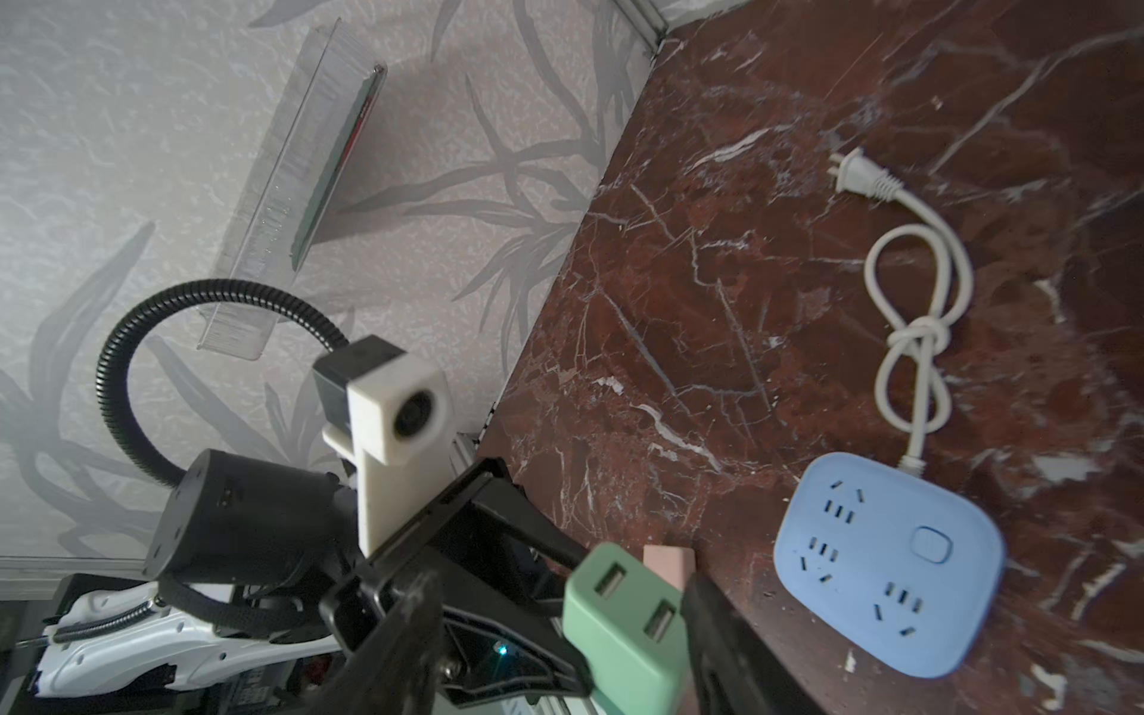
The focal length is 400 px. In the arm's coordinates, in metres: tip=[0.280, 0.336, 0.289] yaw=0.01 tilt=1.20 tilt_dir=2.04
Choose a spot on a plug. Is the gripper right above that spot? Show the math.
Plug: pixel (625, 631)
Spot straight below the gripper: (867, 597)
Offset right in the image ≈ -0.010 m
Offset up in the image ≈ -0.009 m
Image right, in the arm's axes = (cos(yaw), sin(yaw)) = (cos(0.01), sin(0.01)) = (1.000, 0.010)
Image up, in the arm's axes = (-sin(yaw), cos(yaw)) = (-0.010, 1.000)
Move = offset right × image right + offset up × image up = -0.010 × (1.000, 0.010) + (-0.009) × (-0.010, 1.000) = (-0.010, -0.009) m
New position = tip + move = (0.280, 0.336) + (-0.010, -0.009) = (0.270, 0.327) m
Length of the move = √((-0.010)² + (-0.009)²) = 0.013 m
Lined up (within 0.02 m)? 0.013 < 0.02, so yes
